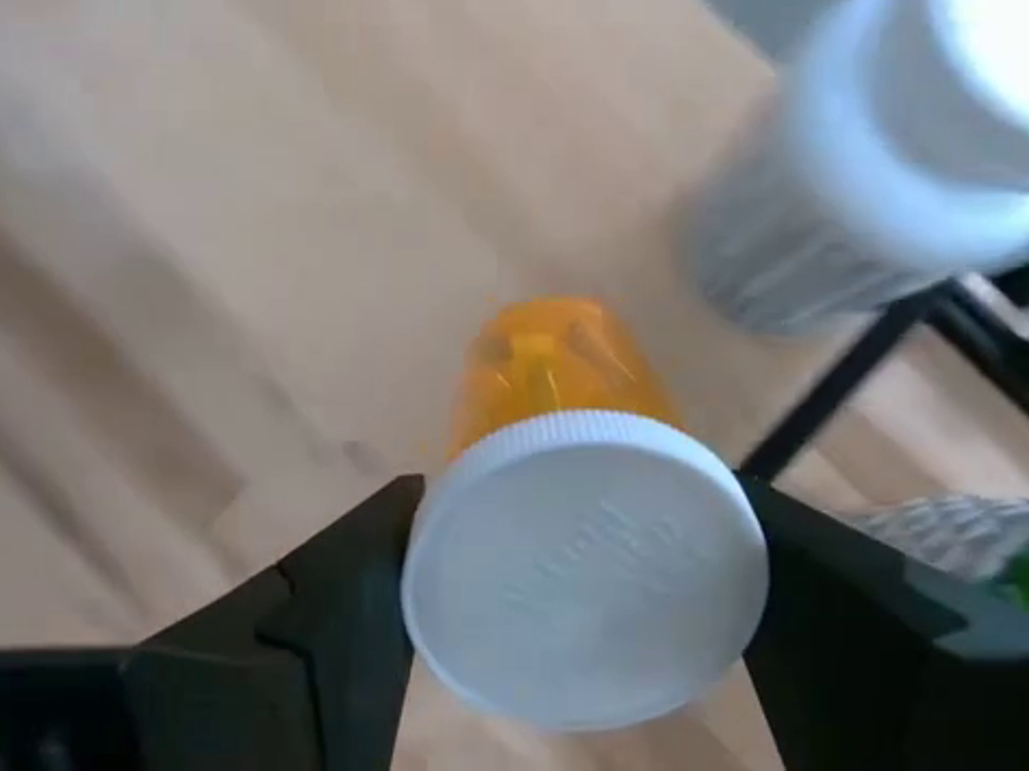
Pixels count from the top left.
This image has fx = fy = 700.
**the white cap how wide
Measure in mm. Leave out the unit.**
44

